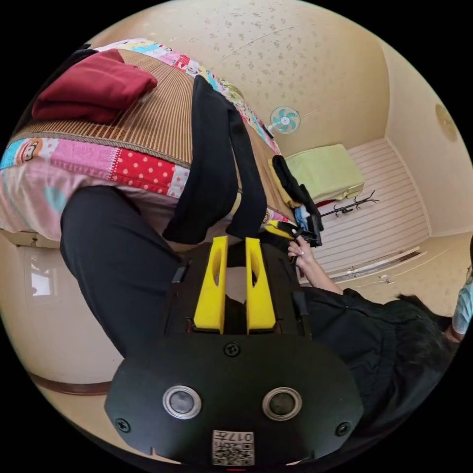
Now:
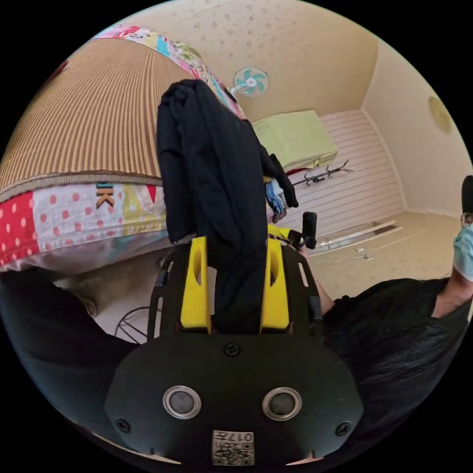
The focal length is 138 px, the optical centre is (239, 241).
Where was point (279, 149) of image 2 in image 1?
[310, 181]
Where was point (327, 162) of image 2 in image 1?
[355, 194]
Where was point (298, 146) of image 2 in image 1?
[328, 179]
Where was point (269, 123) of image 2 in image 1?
[301, 158]
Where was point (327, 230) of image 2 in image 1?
[356, 261]
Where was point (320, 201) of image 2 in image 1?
[349, 232]
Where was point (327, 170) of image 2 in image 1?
[355, 201]
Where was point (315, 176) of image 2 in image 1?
[343, 207]
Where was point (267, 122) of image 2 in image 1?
[299, 157]
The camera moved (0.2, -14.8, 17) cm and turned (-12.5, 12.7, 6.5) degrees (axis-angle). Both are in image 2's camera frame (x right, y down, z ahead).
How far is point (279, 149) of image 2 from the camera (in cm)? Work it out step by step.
Match in image 1: (310, 181)
Lens distortion: too large to triangulate
Depth by eye: about 187.8 cm
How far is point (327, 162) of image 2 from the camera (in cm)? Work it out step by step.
Match in image 1: (355, 194)
Lens distortion: too large to triangulate
Depth by eye: about 196.4 cm
